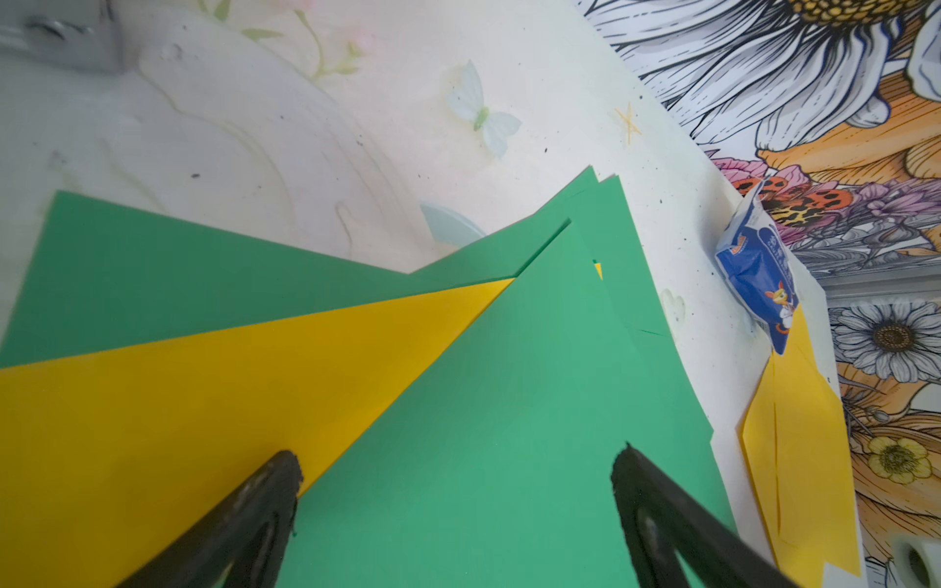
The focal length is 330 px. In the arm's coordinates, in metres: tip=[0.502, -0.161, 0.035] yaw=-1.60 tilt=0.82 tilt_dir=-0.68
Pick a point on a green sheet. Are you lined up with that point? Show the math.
Green sheet: pixel (465, 495)
Going straight down, the gripper lands at: (418, 446)
Gap right in the picture ≈ 0.021 m
Gap up in the picture ≈ -0.019 m
Picture right, in the arm's axes = (cos(yaw), sin(yaw)) = (cos(-1.60), sin(-1.60)) = (-0.029, -1.000)
Picture up, in the arm's axes = (-sin(yaw), cos(yaw)) = (1.000, -0.029)
Move = gap right * picture right + gap up * picture up = 0.021 * (-0.029, -1.000) + (-0.019) * (1.000, -0.029) = (-0.020, -0.020) m
Goal = tip + move = (0.502, -0.161) + (-0.020, -0.020) = (0.482, -0.181) m
Distance to move = sqrt((-0.020)^2 + (-0.020)^2) = 0.028 m
Lined up (within 0.02 m)? 0.028 >= 0.02, so no
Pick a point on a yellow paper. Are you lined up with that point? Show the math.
Yellow paper: pixel (135, 431)
Going straight down, the gripper lands at: (418, 446)
Gap right in the picture ≈ -0.075 m
Gap up in the picture ≈ 0.015 m
Picture right, in the arm's axes = (cos(yaw), sin(yaw)) = (cos(-1.60), sin(-1.60)) = (-0.029, -1.000)
Picture up, in the arm's axes = (-sin(yaw), cos(yaw)) = (1.000, -0.029)
Move = gap right * picture right + gap up * picture up = -0.075 * (-0.029, -1.000) + 0.015 * (1.000, -0.029) = (0.017, 0.075) m
Goal = tip + move = (0.502, -0.161) + (0.017, 0.075) = (0.519, -0.086) m
Distance to move = sqrt(0.017^2 + 0.075^2) = 0.077 m
Lined up (within 0.02 m)? 0.077 >= 0.02, so no
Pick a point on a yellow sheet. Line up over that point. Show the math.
Yellow sheet: pixel (795, 444)
Going straight down, the gripper lands at: (418, 446)
Gap right in the picture ≈ 0.440 m
Gap up in the picture ≈ -0.070 m
Picture right, in the arm's axes = (cos(yaw), sin(yaw)) = (cos(-1.60), sin(-1.60)) = (-0.029, -1.000)
Picture up, in the arm's axes = (-sin(yaw), cos(yaw)) = (1.000, -0.029)
Move = gap right * picture right + gap up * picture up = 0.440 * (-0.029, -1.000) + (-0.070) * (1.000, -0.029) = (-0.083, -0.438) m
Goal = tip + move = (0.502, -0.161) + (-0.083, -0.438) = (0.419, -0.599) m
Distance to move = sqrt((-0.083)^2 + (-0.438)^2) = 0.446 m
Already lined up (within 0.02 m)? 0.446 >= 0.02, so no
